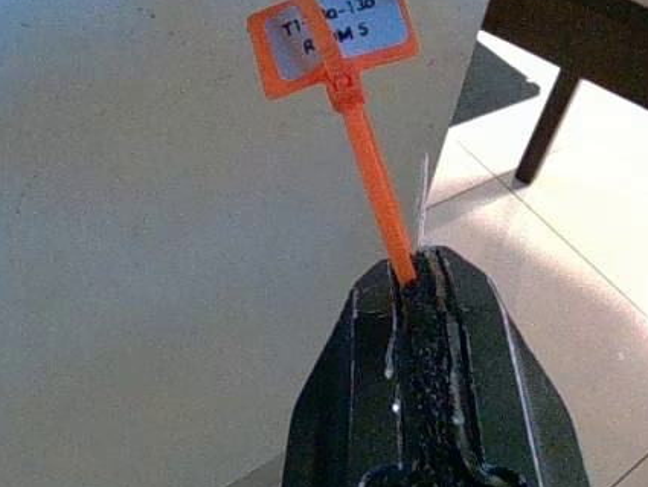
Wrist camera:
Operator: I wonder if the surface at <563, 0> is further away from the camera than the surface at <52, 72>. Format: JSON
Robot: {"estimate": true}
Operator: I wonder if the surface at <528, 362> is further away from the camera than the surface at <80, 29>. Format: JSON
Robot: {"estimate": false}
Operator: I wonder if the surface at <253, 22> is further away from the camera than the surface at <2, 185>. Format: JSON
Robot: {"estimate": false}
Operator: Please report the distance between the lens and the surface at <31, 162>. [cm] Format: JSON
Robot: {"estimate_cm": 29.7}
Operator: How far off is the surface at <31, 162> from the surface at <80, 29>? [cm] Format: JSON
Robot: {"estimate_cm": 7.2}
Operator: Estimate how far the surface at <253, 22> lies from the surface at <528, 362> in the physical scene. [cm] Format: JSON
Robot: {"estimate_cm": 7.9}
